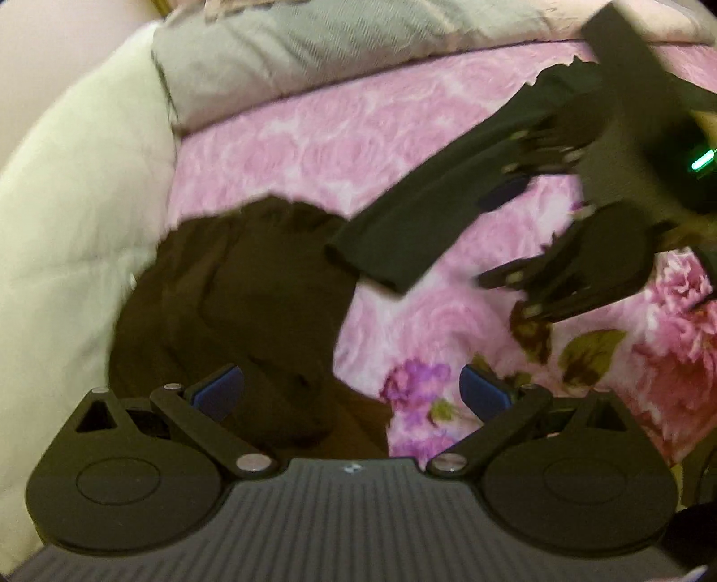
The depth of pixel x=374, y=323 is 33.5 centimeters.
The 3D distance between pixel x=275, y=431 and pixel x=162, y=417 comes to 19.9 centimeters.
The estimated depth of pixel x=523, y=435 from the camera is 7.5 centimeters.
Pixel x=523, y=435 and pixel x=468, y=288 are 26.4 centimeters apart.
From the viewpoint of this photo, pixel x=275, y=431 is 26.2 centimeters away.
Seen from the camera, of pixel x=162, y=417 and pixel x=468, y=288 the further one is pixel x=468, y=288.
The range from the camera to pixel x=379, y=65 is 56.4 centimeters.
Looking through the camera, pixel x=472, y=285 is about 32.7 centimeters away.
